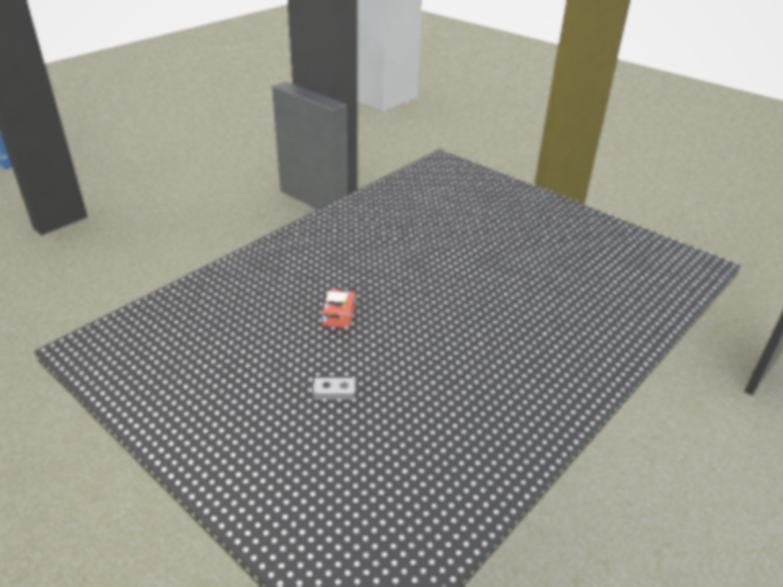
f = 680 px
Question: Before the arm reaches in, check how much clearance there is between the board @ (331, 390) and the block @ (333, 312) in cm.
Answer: 15.1

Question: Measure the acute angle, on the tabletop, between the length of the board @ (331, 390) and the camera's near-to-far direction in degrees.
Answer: 87

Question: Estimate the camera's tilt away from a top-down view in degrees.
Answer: 53

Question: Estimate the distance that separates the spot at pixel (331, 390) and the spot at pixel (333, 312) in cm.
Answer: 19.0

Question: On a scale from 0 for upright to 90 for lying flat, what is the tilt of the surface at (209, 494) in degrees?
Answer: 90

